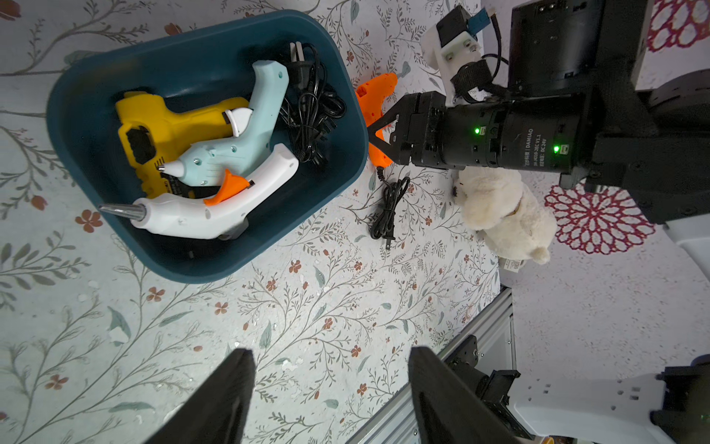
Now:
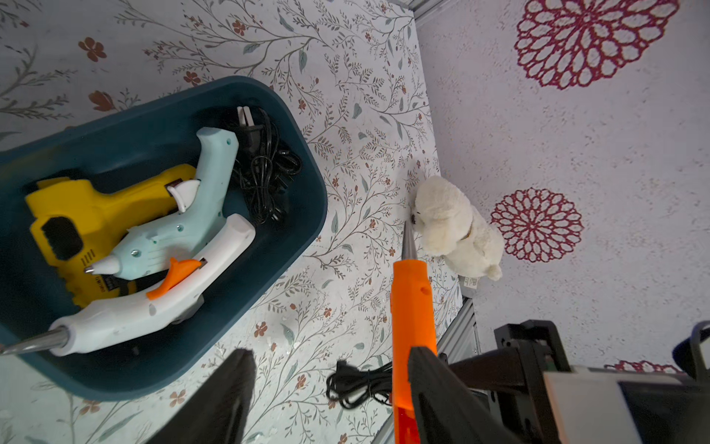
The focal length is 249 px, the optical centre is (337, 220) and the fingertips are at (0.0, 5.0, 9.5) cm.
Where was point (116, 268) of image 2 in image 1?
[181, 172]
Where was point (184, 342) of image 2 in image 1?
[229, 257]
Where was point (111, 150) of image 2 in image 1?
[179, 76]
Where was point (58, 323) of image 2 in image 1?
[138, 201]
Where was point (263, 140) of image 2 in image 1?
[312, 78]
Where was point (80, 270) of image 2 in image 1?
[153, 171]
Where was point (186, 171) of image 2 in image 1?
[241, 102]
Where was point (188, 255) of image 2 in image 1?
[239, 175]
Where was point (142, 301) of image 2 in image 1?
[200, 205]
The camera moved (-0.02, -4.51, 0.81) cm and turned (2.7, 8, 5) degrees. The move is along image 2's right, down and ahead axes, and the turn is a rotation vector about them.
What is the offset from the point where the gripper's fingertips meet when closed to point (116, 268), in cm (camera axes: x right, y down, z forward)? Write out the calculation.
Same point in image 1: (181, 172)
Lens distortion: small, but non-square pixels can throw off triangulation
Depth by eye ≈ 16.9 cm
Right of the camera ≈ -15.0 cm
Down from the camera ≈ 3.1 cm
From the fingertips = (right, down, depth) − fingertips = (-15.0, 3.1, 16.9) − (0.0, 5.0, 9.5) = (-15.0, -1.9, 7.4) cm
Would the fingertips close on that exact spot? no
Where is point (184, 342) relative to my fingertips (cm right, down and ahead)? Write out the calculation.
Same point in image 1: (229, 257)
Lens distortion: small
Without the rotation = (229, 257) rotated by (-2.7, -8, -5) degrees = (188, 284)
Shift in y = 284 − 342 = -58 px
Pixels from centre = 284 − 220 = 64 px
Depth = (focal length × move down − pixels from centre × move ahead) ÷ shift = (249 × (-4.51) − 64 × 0.81) ÷ (-58) = (-1122.99 − 51.84) ÷ (-58) = -1174.83 ÷ (-58) = 20.3 cm
Right of the camera ≈ -12.5 cm
Down from the camera ≈ 9.4 cm
From the fingertips = (right, down, depth) − fingertips = (-12.5, 9.4, 20.3) − (0.0, 5.0, 9.5) = (-12.5, 4.4, 10.8) cm
Would the fingertips close on that exact spot? no
